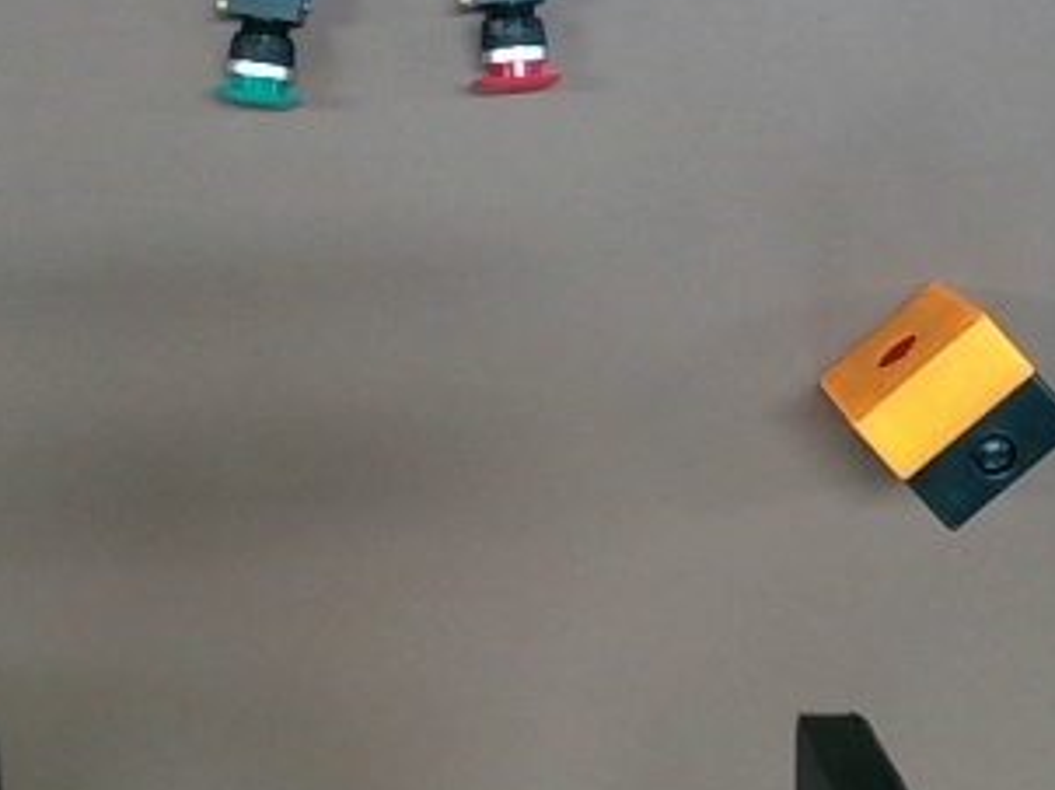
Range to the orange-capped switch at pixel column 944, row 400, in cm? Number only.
56.6
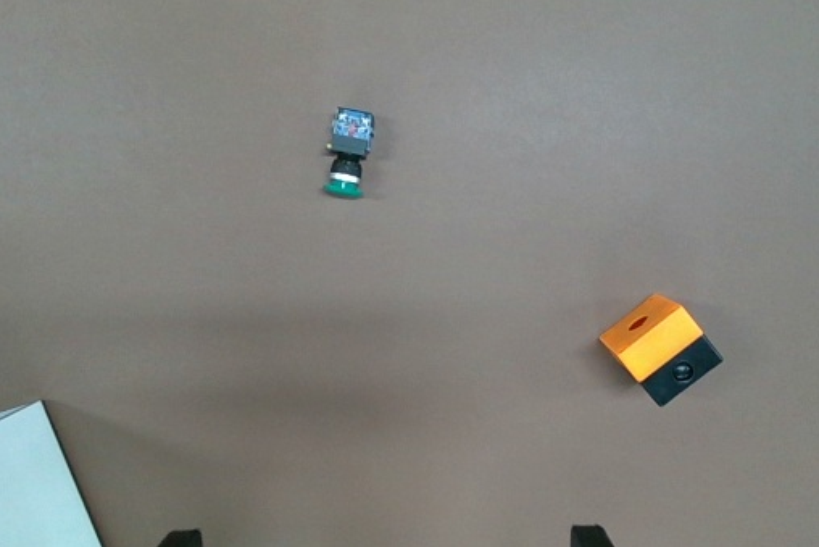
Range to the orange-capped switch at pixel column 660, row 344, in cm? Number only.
55.8
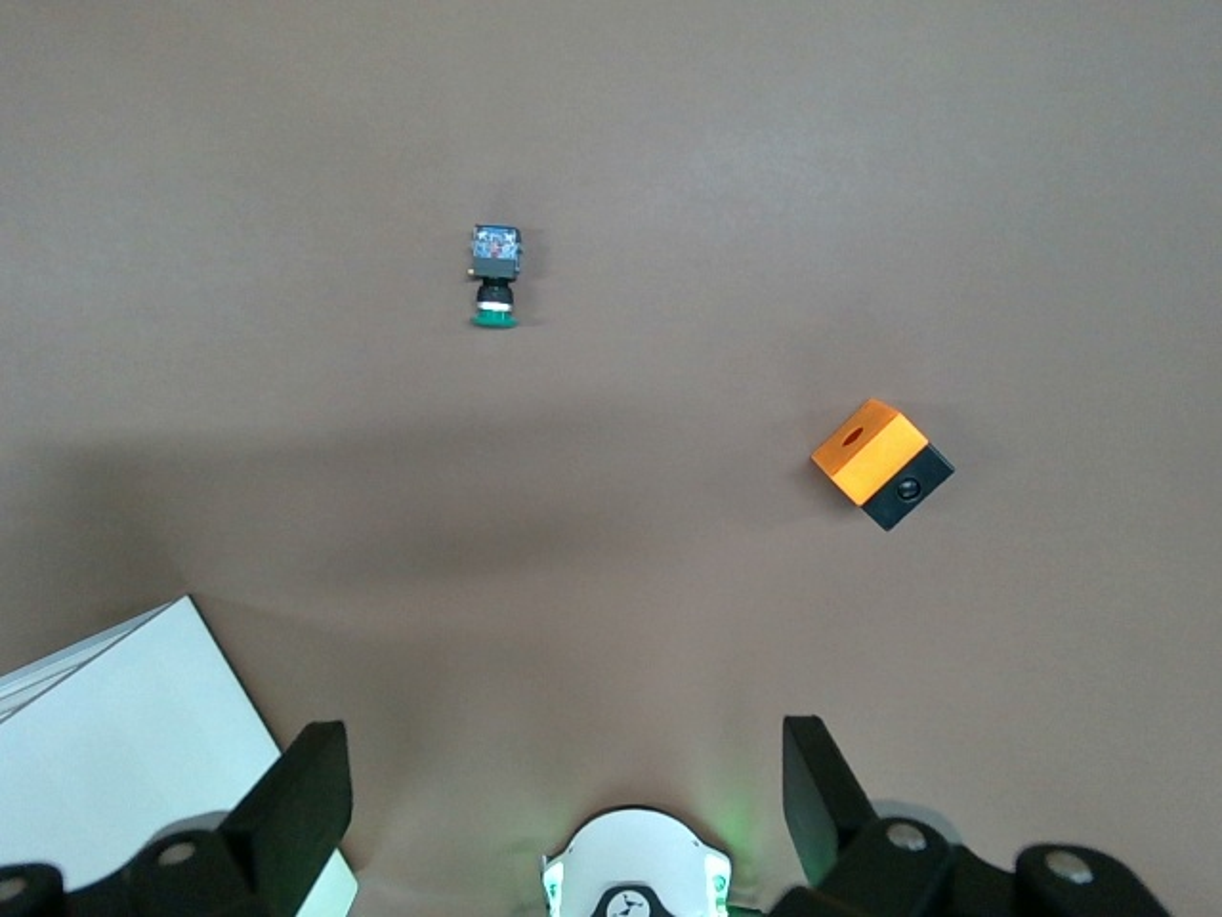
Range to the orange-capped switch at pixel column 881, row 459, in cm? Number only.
56.7
